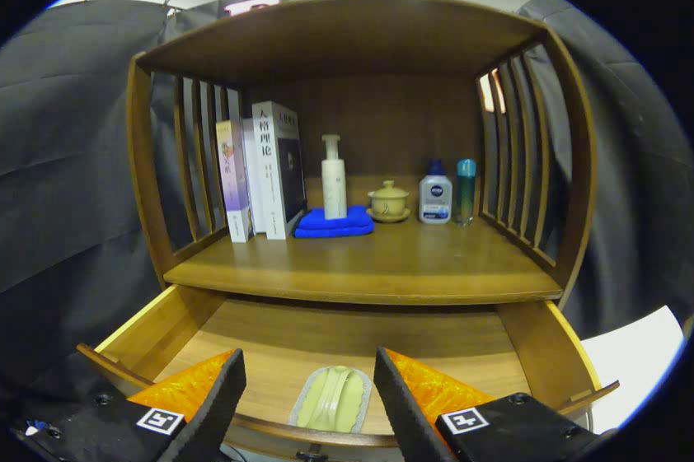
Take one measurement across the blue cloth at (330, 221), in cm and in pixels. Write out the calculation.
Real size ≈ 12.3 cm
Edges: (298, 224), (372, 219)
Size in pixels = √((372 - 298)² + (224 - 219)²) = 74 px
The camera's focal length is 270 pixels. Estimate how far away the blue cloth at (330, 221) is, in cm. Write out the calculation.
Depth = focal length · real size / size in pixels = 270 · 12.3 / 74 = 44.9 cm
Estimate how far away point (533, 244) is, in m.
0.294
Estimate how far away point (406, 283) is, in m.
0.279
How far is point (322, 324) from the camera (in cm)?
39.8
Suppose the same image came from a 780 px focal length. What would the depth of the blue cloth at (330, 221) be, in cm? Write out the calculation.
Depth = focal length · real size / size in pixels = 780 · 12.3 / 74 = 129.6 cm
